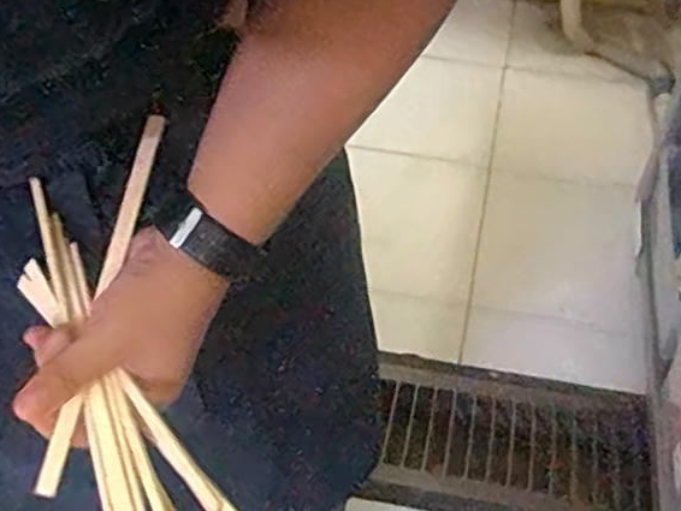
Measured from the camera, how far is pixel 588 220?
1.632 m

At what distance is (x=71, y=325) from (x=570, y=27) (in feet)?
5.861

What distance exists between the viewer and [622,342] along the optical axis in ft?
4.706

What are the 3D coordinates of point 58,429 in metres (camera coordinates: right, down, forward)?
(-0.143, 0.089, 0.408)

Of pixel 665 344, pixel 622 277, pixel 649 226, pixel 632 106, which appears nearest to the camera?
pixel 665 344

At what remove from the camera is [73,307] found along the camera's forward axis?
429 millimetres

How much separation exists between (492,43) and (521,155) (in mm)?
441

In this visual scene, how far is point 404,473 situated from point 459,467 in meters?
0.093

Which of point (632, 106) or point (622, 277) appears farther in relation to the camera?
point (632, 106)

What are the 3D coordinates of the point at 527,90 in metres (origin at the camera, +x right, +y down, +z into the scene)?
(0.497, -0.438, 1.966)

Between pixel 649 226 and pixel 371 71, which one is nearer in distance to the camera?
pixel 371 71

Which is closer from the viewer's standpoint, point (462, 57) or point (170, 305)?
point (170, 305)

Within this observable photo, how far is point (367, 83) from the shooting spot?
0.413 metres

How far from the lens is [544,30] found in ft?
7.157

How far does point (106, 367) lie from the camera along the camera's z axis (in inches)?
15.87

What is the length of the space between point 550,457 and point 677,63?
1219 millimetres

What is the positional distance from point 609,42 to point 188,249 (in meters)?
1.907

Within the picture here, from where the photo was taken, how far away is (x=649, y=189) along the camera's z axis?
126.0 cm

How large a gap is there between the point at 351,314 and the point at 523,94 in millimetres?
1467

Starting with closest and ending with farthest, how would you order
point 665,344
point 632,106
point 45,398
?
point 45,398 < point 665,344 < point 632,106

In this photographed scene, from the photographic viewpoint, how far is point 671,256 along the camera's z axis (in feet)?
3.750

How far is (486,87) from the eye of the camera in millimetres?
1944

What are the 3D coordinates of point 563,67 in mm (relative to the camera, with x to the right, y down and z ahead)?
(623, -524, 2056)
